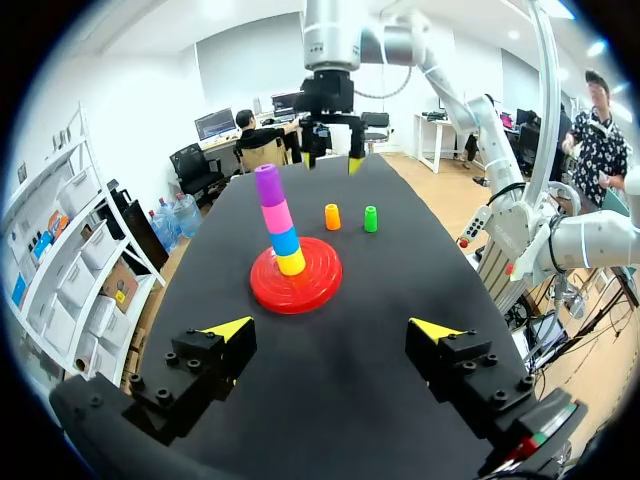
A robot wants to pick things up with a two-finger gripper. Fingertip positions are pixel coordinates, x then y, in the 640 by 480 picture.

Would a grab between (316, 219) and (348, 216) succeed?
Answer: Yes

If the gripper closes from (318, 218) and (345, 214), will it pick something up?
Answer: Yes

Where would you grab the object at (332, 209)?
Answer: [[321, 220], [343, 217]]

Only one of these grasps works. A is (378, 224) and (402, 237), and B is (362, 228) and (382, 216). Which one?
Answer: B

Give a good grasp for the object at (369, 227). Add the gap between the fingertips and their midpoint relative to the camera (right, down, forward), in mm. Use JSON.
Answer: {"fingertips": [[360, 221], [381, 221]], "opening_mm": 46, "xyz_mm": [90, -50, 456]}

